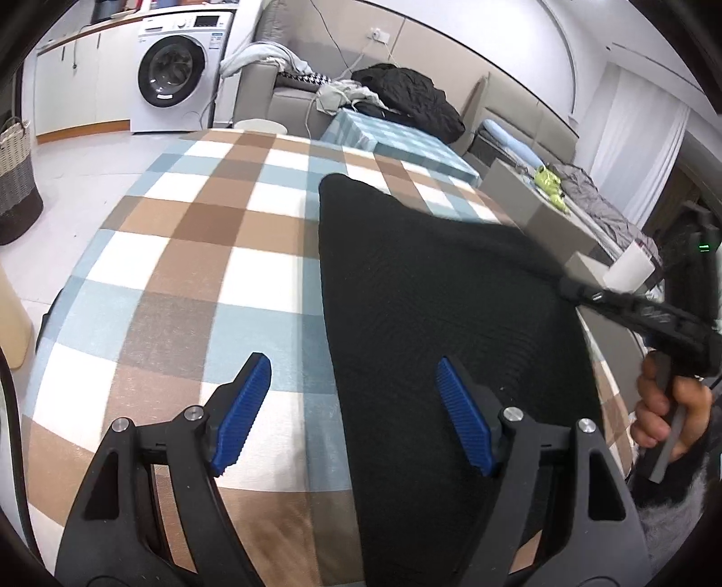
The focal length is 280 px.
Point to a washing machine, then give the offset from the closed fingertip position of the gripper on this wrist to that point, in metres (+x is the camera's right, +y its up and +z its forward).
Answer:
[176,77], offset (-1.210, 1.437, 1.064)

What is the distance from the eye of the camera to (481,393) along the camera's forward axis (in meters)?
0.084

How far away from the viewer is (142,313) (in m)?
0.173

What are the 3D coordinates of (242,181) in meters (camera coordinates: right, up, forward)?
(-0.149, 0.136, 0.336)

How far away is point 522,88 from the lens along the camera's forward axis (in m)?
2.248

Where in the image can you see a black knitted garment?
[429,294]

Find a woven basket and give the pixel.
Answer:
(16,181)

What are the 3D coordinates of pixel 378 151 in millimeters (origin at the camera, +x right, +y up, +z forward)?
(102, 529, 1025)

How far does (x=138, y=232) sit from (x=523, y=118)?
3.870 meters

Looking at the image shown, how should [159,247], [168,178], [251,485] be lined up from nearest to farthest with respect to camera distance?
[251,485]
[159,247]
[168,178]

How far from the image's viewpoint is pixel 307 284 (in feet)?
0.817

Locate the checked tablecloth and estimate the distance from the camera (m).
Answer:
(190, 253), 0.227 m

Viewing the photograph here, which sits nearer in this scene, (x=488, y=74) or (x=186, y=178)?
(x=186, y=178)

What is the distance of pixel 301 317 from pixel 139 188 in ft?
0.928

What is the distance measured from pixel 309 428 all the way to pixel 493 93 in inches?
137.54

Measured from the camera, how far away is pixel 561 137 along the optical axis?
8.996 ft

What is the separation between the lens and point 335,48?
164.0cm

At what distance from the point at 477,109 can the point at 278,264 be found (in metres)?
3.244

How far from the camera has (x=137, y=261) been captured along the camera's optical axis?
0.202 metres

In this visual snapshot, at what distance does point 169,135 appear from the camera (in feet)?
4.804
